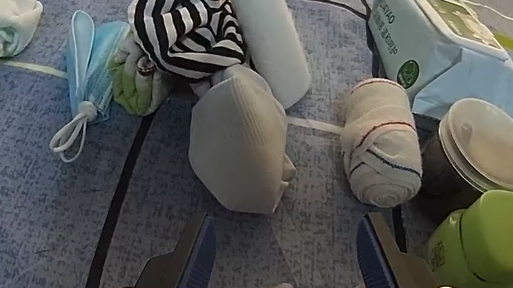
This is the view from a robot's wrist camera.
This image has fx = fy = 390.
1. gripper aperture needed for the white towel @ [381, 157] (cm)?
4.5 centimeters
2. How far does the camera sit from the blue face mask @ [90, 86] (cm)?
20.6 centimeters
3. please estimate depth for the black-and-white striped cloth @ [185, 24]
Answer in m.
0.201 meters
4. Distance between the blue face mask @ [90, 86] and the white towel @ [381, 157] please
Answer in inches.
6.7 inches
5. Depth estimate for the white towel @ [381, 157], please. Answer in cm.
20.6 centimeters
